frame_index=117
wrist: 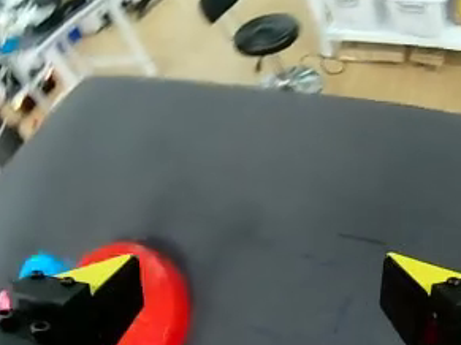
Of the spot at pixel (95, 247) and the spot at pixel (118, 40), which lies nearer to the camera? The spot at pixel (95, 247).
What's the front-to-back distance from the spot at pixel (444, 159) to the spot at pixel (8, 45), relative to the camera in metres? 1.3 m.
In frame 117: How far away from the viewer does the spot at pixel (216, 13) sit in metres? 1.4 m.
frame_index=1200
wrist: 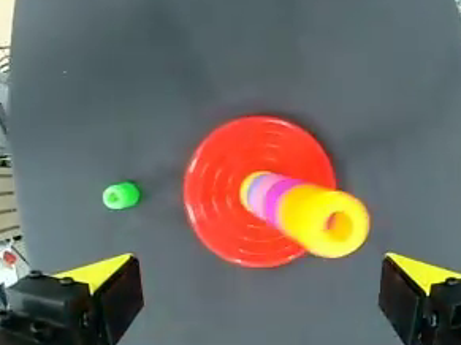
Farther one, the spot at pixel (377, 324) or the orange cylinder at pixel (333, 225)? The spot at pixel (377, 324).
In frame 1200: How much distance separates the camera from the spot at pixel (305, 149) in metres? 0.4 m.
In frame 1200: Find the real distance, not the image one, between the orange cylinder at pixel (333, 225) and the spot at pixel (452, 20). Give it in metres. 0.5 m.
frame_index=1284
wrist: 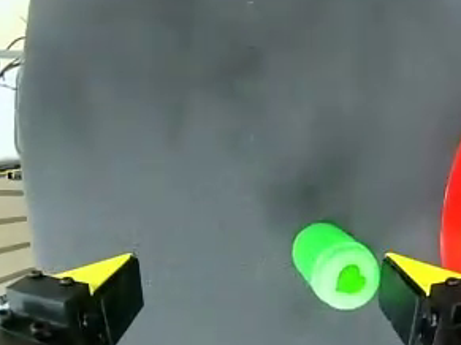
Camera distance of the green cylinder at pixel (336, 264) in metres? 0.1 m.
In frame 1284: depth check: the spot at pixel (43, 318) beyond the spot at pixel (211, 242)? No.
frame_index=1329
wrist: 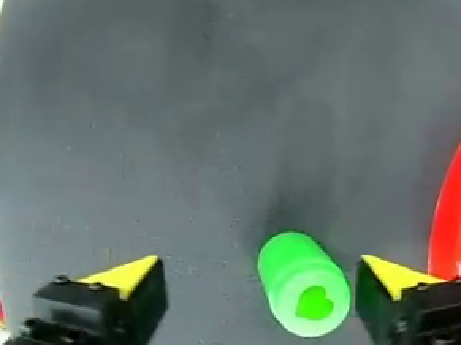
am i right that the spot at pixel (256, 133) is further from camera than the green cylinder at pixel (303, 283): Yes.
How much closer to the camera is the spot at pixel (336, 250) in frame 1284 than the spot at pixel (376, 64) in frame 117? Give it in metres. 1.4 m.
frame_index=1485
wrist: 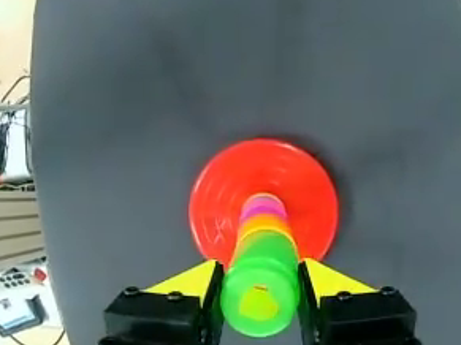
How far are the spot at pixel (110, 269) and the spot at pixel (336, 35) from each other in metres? 0.4 m.
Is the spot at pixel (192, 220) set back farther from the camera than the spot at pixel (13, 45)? No.
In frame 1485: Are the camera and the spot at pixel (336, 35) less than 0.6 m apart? Yes.
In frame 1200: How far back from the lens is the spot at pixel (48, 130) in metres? 0.4 m.
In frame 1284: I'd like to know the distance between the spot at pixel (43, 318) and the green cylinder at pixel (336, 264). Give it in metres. 0.1 m.
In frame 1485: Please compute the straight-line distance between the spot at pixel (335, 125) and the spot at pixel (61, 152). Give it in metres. 0.4 m.
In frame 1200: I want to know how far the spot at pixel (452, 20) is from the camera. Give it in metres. 0.4 m.
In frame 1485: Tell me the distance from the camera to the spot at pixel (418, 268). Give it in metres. 0.4 m.
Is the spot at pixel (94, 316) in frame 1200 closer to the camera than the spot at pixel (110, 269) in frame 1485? Yes.
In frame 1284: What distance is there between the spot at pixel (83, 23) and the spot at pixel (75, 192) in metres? 0.1 m.
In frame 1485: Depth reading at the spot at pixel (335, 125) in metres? 0.4 m.
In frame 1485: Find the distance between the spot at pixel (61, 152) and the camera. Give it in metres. 0.4 m.
